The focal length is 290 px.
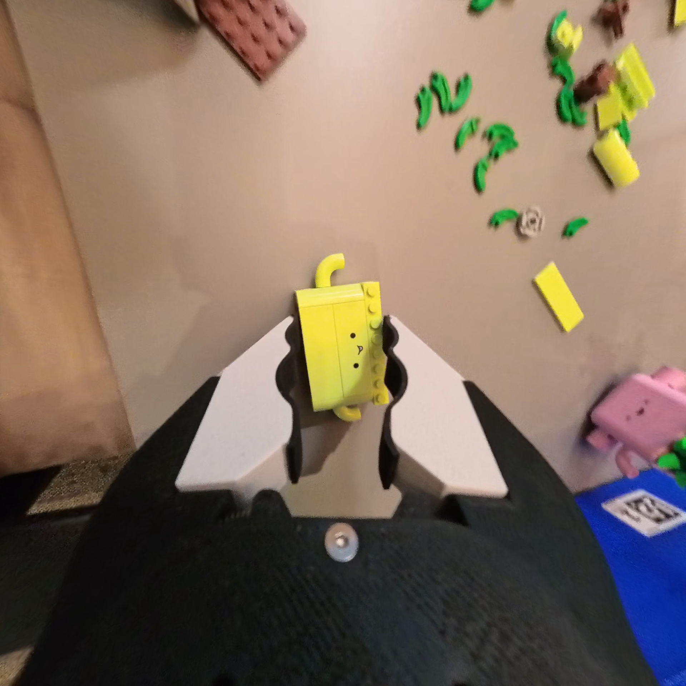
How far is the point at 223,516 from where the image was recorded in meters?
0.06

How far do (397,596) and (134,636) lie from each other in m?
0.04

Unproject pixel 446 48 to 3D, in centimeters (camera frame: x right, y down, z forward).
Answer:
(5.4, -15.4, 15.1)

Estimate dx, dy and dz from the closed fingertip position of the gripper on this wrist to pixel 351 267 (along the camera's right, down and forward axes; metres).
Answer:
(0.005, -0.028, 0.011)

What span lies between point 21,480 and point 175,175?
0.33 m

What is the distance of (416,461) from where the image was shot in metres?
0.07

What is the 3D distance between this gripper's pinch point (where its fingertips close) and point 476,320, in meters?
0.09

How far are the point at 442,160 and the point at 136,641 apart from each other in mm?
207

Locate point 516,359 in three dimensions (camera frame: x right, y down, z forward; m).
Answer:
(0.121, 0.012, 0.200)

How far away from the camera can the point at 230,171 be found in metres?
0.14

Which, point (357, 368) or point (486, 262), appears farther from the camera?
point (486, 262)

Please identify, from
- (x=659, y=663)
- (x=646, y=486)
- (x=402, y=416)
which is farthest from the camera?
(x=646, y=486)

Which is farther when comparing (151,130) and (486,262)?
(486,262)

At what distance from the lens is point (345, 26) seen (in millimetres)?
139

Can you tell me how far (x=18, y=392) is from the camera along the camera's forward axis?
6.76 inches

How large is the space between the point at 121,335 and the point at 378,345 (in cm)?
13.1

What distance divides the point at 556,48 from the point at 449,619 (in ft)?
0.85

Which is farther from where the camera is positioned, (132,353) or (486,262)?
(486,262)

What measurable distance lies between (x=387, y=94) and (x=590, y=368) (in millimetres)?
229

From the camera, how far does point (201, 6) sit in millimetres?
125

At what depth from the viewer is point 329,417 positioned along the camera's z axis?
17.9cm

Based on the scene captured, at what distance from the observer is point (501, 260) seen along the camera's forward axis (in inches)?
7.18

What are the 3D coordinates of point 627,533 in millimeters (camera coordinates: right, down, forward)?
(195, 130, 197)

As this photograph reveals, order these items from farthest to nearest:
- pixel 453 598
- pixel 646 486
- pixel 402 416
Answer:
pixel 646 486, pixel 402 416, pixel 453 598

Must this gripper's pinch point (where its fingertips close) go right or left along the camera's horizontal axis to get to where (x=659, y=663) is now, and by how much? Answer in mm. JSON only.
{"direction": "right", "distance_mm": 145}

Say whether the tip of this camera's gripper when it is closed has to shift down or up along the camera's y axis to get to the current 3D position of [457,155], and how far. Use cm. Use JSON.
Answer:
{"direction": "up", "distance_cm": 9.2}

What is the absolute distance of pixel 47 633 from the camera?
1.72 inches
